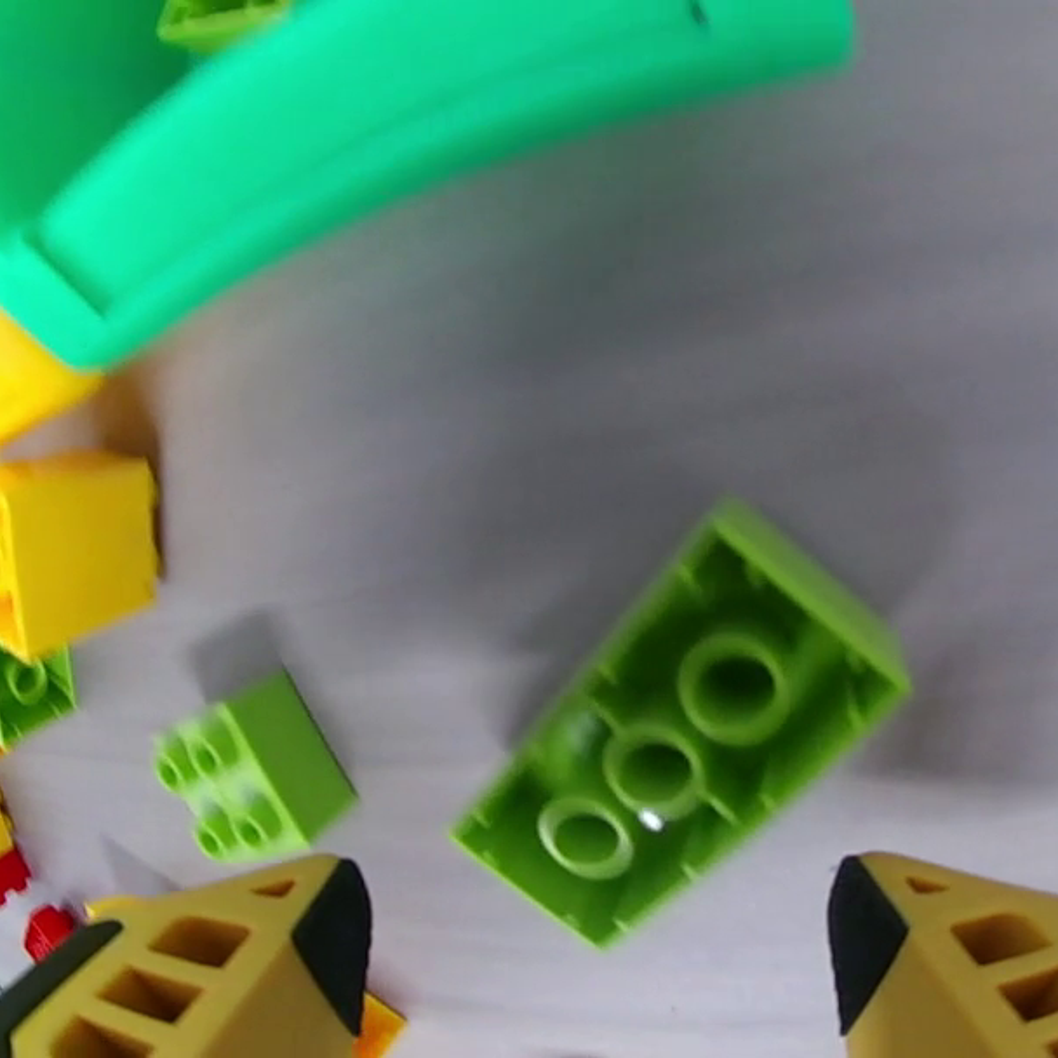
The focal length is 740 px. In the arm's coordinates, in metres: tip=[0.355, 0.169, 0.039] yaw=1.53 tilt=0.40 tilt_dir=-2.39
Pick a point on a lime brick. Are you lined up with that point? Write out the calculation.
Lime brick: at (686, 750)
Spot straight below the gripper: (642, 869)
Error right in the picture ~ 0.006 m
Error up in the picture ~ 0.020 m
Picture right, in the arm's axes = (cos(yaw), sin(yaw)) = (cos(1.53), sin(1.53)) = (0.041, 0.999)
Picture up, in the arm's axes = (-sin(yaw), cos(yaw)) = (-0.999, 0.041)
Move = error right * picture right + error up * picture up = 0.006 * (0.041, 0.999) + 0.020 * (-0.999, 0.041) = (-0.020, 0.007) m
Goal = tip + move = (0.355, 0.169) + (-0.020, 0.007) = (0.335, 0.176) m
Distance to move = sqrt((-0.020)**2 + 0.007**2) = 0.021 m
Lined up (within 0.02 m)? 0.021 >= 0.02, so no
